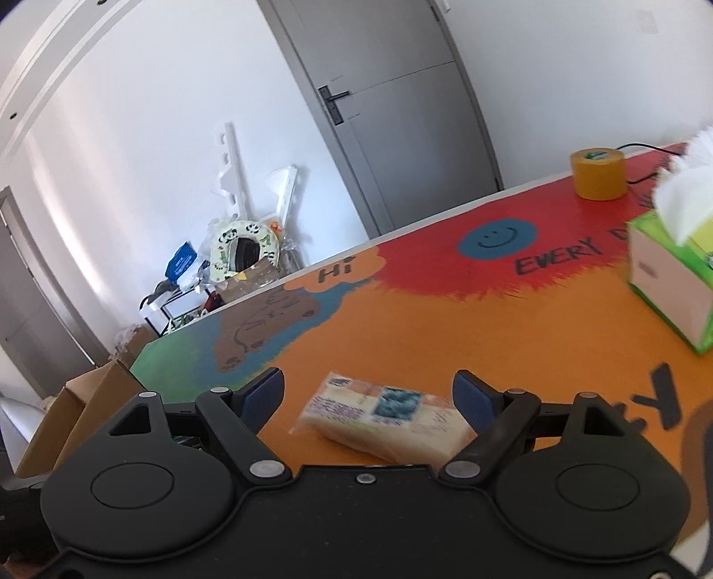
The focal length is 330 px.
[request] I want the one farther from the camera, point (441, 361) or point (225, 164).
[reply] Between point (441, 361) and point (225, 164), the greater distance from the camera belongs to point (225, 164).
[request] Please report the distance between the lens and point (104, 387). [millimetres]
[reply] From the lens, point (104, 387) is about 225 mm away.
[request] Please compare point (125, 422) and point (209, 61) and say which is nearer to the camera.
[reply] Checking point (125, 422) against point (209, 61), the one with less depth is point (125, 422).
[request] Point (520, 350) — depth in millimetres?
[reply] Measured from the camera, point (520, 350) is 221 mm away.
